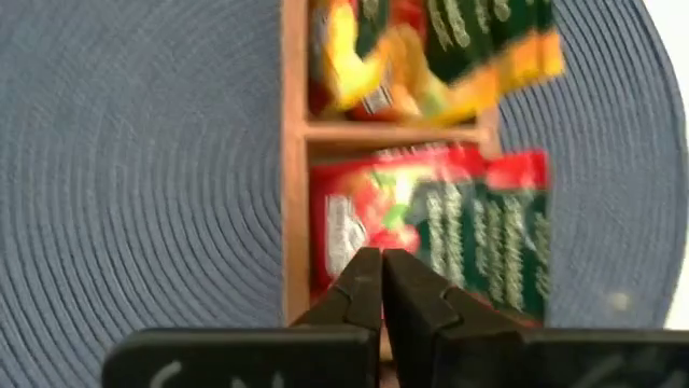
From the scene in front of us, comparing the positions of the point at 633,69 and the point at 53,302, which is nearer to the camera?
the point at 53,302

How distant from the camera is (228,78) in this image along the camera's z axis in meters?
0.166

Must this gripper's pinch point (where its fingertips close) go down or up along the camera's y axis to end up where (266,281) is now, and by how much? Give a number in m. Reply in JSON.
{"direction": "down", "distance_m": 0.022}

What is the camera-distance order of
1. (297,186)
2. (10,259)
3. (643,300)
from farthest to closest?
(643,300), (10,259), (297,186)

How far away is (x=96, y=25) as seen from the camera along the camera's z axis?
6.29 inches

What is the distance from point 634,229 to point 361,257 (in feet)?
0.578

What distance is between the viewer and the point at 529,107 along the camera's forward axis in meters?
0.182

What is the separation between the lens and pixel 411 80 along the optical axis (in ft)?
0.407

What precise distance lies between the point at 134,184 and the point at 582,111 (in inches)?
9.02

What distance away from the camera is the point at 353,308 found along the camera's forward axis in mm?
65

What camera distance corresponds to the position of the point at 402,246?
11.6 centimetres

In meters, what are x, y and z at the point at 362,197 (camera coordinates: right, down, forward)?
(0.005, 0.001, 0.119)

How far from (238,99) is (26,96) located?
0.093 meters

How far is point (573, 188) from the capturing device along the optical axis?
0.182m

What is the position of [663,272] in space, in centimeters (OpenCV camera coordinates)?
(17.0, 4.1, 18.6)

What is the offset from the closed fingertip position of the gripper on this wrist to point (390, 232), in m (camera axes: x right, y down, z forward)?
(0.004, -0.006, 0.008)

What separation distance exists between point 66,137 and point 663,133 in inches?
11.88

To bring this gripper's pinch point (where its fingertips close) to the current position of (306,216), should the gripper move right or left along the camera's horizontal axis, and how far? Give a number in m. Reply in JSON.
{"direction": "left", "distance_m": 0.024}

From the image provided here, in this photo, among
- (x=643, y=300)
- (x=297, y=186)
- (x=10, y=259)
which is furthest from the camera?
(x=643, y=300)

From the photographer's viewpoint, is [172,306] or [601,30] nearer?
[172,306]

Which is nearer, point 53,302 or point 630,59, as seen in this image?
point 53,302

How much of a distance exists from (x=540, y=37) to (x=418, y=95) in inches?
1.64

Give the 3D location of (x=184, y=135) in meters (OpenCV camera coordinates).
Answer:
(-0.076, -0.029, 0.163)

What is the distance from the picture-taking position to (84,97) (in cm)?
15.8

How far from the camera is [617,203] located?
7.26 inches

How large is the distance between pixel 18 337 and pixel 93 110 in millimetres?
106

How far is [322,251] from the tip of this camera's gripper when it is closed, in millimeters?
22
